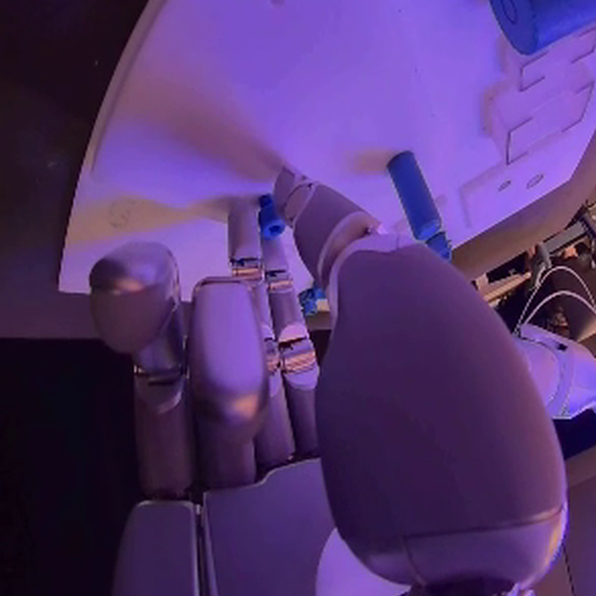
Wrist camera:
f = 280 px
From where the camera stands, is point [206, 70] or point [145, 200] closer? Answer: point [206, 70]
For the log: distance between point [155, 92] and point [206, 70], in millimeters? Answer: 20 millimetres
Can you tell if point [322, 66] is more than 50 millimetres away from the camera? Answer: yep
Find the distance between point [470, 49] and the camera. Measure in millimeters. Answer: 87 millimetres
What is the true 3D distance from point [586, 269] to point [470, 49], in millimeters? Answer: 1616 millimetres
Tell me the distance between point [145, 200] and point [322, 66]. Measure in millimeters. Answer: 96 millimetres
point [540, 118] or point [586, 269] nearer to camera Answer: point [540, 118]
